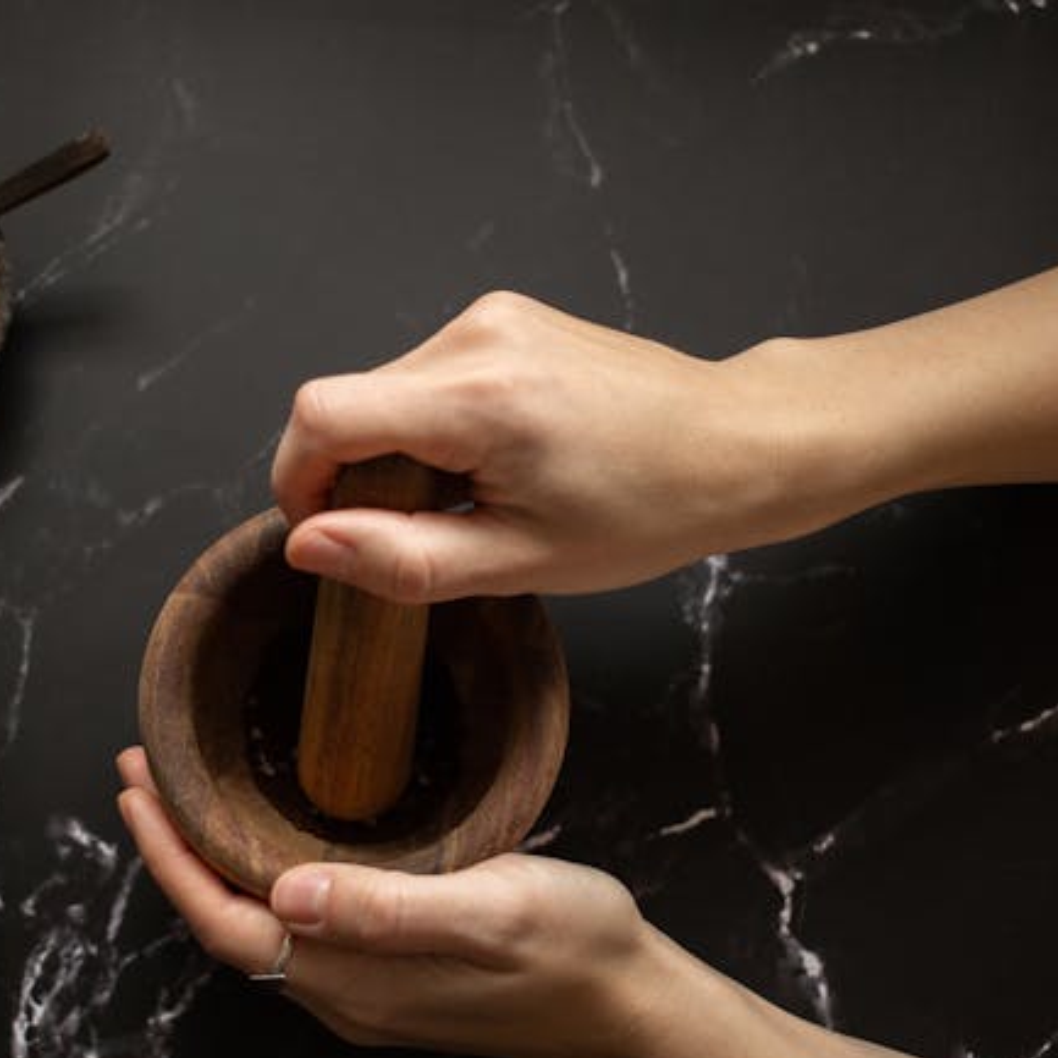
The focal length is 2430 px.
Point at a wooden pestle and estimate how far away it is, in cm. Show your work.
Location: (365, 665)
Opposite edges: (345, 817), (389, 455)
Span in the image = sqrt((389 - 345)^2 + (817 - 455)^2) = 365 px
Real span: about 10.2 cm
Distance = focal length * real span / span in the image = 2430 * 10.2 / 365 = 67.9 cm
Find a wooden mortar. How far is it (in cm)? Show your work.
Location: (260, 707)
Opposite edges: (138, 692), (563, 756)
Span in the image = sqrt((563 - 138)^2 + (756 - 692)^2) = 430 px
Real span: about 12.4 cm
Distance = focal length * real span / span in the image = 2430 * 12.4 / 430 = 70.1 cm
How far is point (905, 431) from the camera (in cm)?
71.2
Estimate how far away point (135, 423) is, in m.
0.783
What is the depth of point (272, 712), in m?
0.742
